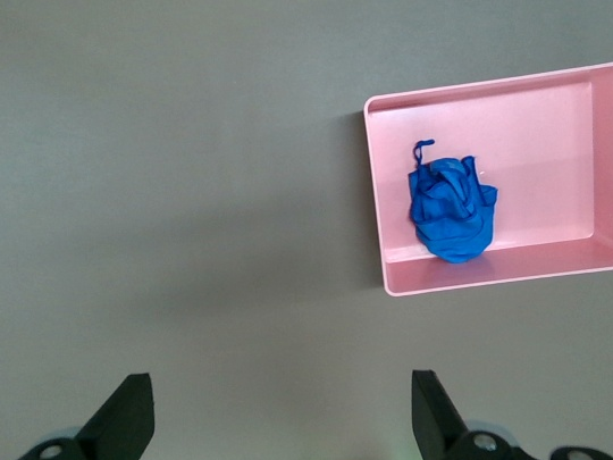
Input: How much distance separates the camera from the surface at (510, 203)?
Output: 604 millimeters
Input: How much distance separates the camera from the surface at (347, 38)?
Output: 564 millimeters
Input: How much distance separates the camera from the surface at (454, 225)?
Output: 589 millimeters
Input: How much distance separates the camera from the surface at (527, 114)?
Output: 576 millimeters
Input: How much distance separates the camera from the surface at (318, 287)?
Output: 647 millimeters
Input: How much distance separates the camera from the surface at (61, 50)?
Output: 586 millimeters
